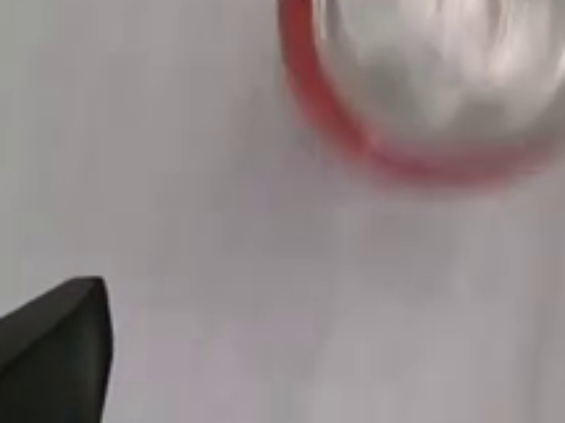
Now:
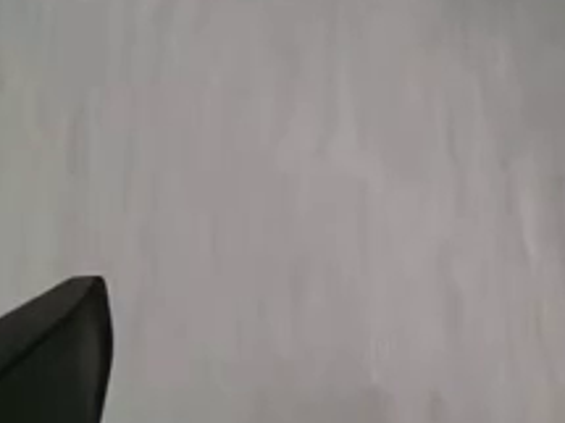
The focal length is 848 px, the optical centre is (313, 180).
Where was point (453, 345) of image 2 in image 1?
[438, 273]
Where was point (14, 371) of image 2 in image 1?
on the gripper
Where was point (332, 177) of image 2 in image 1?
hidden
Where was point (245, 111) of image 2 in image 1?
hidden
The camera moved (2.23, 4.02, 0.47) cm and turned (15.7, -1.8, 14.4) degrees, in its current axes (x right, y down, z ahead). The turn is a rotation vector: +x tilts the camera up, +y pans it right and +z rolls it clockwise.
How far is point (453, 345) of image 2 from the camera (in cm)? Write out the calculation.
In image 1: (438, 273)
Lens distortion: small
Corrected for the turn = (438, 273) rotated by (-15.7, 1.8, -14.4) degrees = (526, 479)
Disparity in y = 479 - 345 = 134 px
Pixels from centre = 479 - 180 = 299 px
Depth = (focal length * move down - pixels from centre * move ahead) / disparity = (848 * 4.02 - 299 * 0.47) / 134 = (3408.96 - 140.53) / 134 = 3268.43 / 134 = 24.4 cm
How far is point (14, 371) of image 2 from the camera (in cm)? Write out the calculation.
In image 1: it moves with the camera, so can't triangulate
Depth: about 7.7 cm
